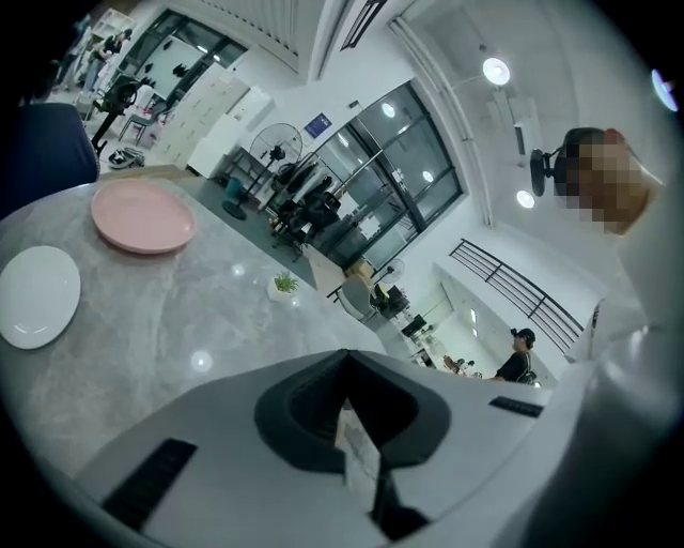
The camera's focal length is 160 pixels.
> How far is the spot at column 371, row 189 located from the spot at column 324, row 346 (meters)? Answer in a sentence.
The spot at column 324, row 346 lies at a distance from the spot at column 371, row 189 of about 3.85 m.
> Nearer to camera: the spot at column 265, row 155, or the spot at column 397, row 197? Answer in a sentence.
Between the spot at column 265, row 155 and the spot at column 397, row 197, the one closer to the camera is the spot at column 265, row 155.
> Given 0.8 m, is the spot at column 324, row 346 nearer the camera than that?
Yes.
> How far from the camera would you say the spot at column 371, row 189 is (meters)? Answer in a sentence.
The spot at column 371, row 189 is at a depth of 3.54 m.
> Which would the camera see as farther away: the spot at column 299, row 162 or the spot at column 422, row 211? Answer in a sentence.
Seen from the camera, of the spot at column 299, row 162 and the spot at column 422, row 211 the further one is the spot at column 422, row 211.
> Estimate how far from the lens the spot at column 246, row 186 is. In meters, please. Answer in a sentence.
The image puts the spot at column 246, row 186 at a depth of 2.46 m.
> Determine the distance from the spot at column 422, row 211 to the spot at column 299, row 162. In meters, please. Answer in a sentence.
The real-world distance between the spot at column 422, row 211 and the spot at column 299, row 162 is approximately 3.53 m.
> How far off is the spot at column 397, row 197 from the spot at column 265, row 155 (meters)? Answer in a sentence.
The Euclidean distance from the spot at column 265, row 155 to the spot at column 397, row 197 measures 3.10 m.
